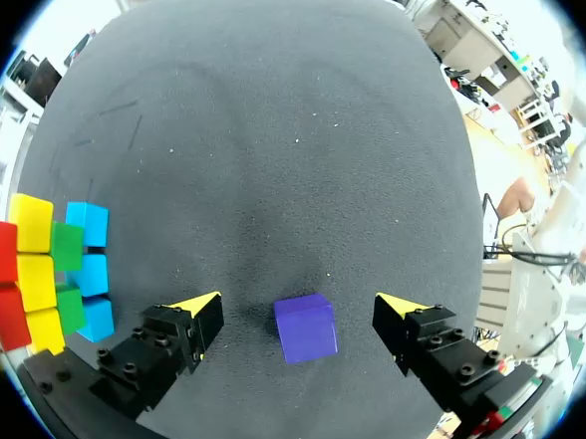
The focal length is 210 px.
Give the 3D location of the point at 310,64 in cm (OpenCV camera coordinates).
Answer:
(1.6, -14.6, 15.7)

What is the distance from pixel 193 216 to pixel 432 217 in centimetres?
18.1

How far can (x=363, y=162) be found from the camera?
146 millimetres

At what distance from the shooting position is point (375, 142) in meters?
0.150

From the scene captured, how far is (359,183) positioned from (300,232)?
0.180ft

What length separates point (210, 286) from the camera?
0.403 feet

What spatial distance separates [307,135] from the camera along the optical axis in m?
0.144

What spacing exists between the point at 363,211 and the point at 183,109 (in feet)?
0.535

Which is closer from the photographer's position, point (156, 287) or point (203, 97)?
point (156, 287)

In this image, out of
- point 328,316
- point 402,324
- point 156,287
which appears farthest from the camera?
point 156,287

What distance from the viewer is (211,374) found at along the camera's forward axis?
0.369 ft

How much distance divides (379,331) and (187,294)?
0.390 feet

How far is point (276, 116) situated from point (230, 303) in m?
0.135

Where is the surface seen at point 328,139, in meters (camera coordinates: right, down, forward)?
(0.026, -0.059, 0.145)

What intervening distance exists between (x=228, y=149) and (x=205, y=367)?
0.158 m

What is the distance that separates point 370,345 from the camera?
127mm

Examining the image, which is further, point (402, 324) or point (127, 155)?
point (127, 155)

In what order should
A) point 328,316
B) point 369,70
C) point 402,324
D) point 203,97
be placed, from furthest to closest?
point 369,70 > point 203,97 > point 328,316 > point 402,324

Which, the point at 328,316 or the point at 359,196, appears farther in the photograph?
the point at 359,196

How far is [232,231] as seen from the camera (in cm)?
12.9

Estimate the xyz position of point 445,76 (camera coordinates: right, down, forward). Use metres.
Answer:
(0.217, -0.205, 0.185)

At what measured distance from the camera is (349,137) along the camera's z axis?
0.484ft

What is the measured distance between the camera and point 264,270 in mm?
128
